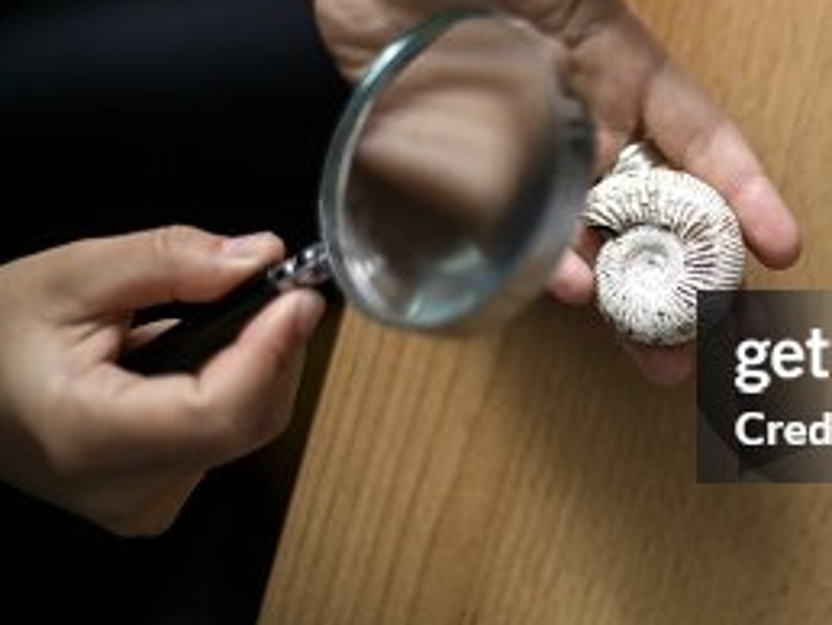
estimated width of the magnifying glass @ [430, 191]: 0.07m.
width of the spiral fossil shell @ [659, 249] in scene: 0.04m.
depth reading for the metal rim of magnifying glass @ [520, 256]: 0.59m.
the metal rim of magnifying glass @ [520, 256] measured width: 0.07m.
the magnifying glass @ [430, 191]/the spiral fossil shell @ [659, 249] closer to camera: The magnifying glass.
